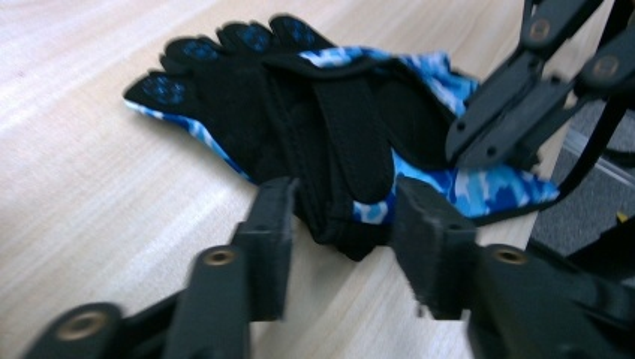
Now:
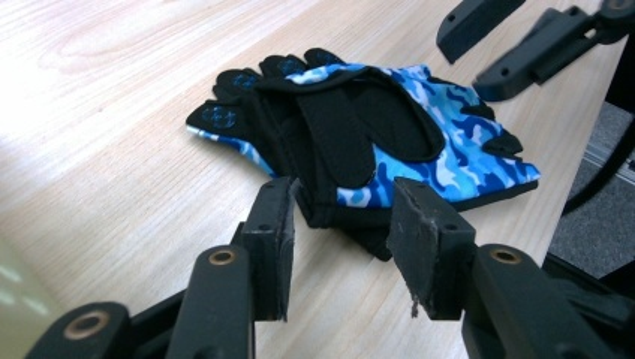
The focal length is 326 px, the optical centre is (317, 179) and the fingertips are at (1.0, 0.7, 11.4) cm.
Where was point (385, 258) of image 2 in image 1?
[356, 256]
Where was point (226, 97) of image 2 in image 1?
[173, 67]
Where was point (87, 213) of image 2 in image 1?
[2, 199]
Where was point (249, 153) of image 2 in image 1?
[200, 134]
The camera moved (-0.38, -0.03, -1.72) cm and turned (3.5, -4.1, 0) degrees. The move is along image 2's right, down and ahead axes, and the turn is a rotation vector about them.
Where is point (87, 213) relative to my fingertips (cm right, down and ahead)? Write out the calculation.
Match in image 1: (2, 199)
Lens distortion: small
Corrected for the turn = (2, 199) rotated by (-3.5, 4.1, 0) degrees = (43, 217)
Disparity in x = 43 − 87 = -44 px
Pixels from centre = 43 − 317 = -274 px
Depth = (focal length × move right − pixels from centre × move ahead) ÷ disparity = (326 × (-0.38) − (-274) × (-1.72)) ÷ (-44) = (-123.88 − 471.28) ÷ (-44) = -595.16 ÷ (-44) = 13.5 cm
Right of the camera = (x − centre x) × depth ÷ focal length = (87 − 317) × 13.5 ÷ 326 = -9.5 cm
Down from the camera = (y − centre y) × depth ÷ focal length = (213 − 179) × 13.5 ÷ 326 = 1.4 cm
From the fingertips = (right, down, depth) − fingertips = (-9.5, 1.4, 13.5) − (1.0, 0.7, 11.4) = (-10.5, 0.7, 2.1) cm
If I closed now, would that point be between the fingertips? no
